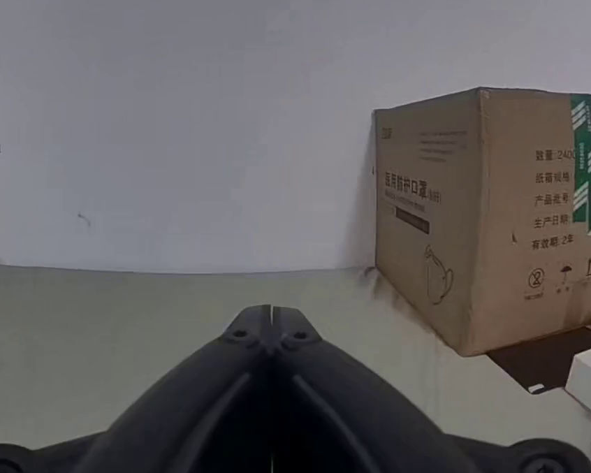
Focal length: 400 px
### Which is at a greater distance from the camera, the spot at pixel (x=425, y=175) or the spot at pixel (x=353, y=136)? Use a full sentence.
Of the two, the spot at pixel (x=425, y=175) and the spot at pixel (x=353, y=136), the farther is the spot at pixel (x=353, y=136).

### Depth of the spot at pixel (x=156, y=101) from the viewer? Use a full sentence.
In camera coordinates, the spot at pixel (x=156, y=101) has a depth of 1.10m.

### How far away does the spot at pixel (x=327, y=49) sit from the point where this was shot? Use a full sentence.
The spot at pixel (x=327, y=49) sits 1.13m from the camera.

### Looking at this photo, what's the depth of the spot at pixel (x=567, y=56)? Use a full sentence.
The spot at pixel (x=567, y=56) sits 1.24m from the camera.

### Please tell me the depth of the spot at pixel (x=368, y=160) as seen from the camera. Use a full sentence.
The estimated depth of the spot at pixel (x=368, y=160) from the camera is 1.23m.

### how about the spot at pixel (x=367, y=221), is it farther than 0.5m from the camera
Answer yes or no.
Yes

